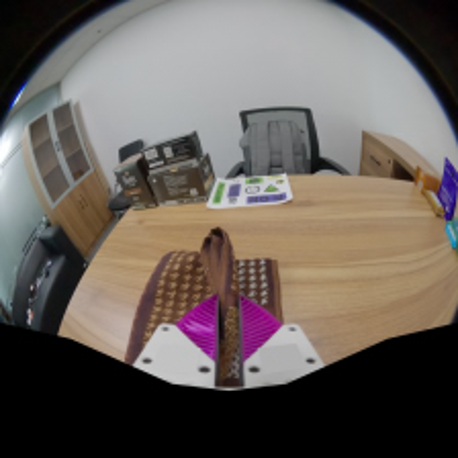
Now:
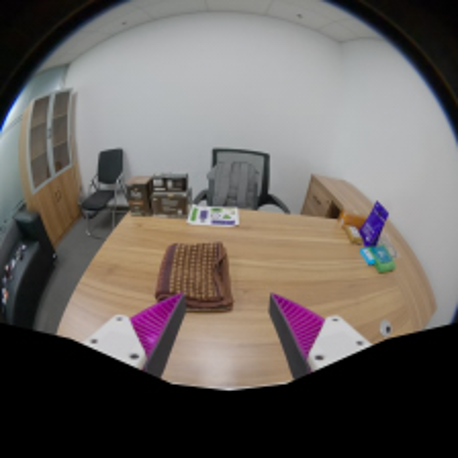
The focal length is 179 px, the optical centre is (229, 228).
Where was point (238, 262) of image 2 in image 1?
[301, 277]
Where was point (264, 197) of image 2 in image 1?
[316, 161]
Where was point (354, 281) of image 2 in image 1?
[448, 278]
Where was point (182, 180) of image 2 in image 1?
[187, 143]
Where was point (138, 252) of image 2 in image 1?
[129, 267]
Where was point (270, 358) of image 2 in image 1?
out of view
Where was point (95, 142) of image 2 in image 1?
[111, 140]
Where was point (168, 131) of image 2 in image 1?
[187, 109]
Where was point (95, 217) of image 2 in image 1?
hidden
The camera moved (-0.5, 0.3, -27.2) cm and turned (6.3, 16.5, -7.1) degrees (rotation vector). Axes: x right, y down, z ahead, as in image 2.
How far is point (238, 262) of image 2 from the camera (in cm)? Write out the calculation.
In image 1: (301, 277)
Lens distortion: too large to triangulate
Estimated depth ≈ 51.8 cm
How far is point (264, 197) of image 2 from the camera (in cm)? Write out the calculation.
In image 1: (316, 161)
Lens distortion: too large to triangulate
Estimated depth ≈ 126.9 cm
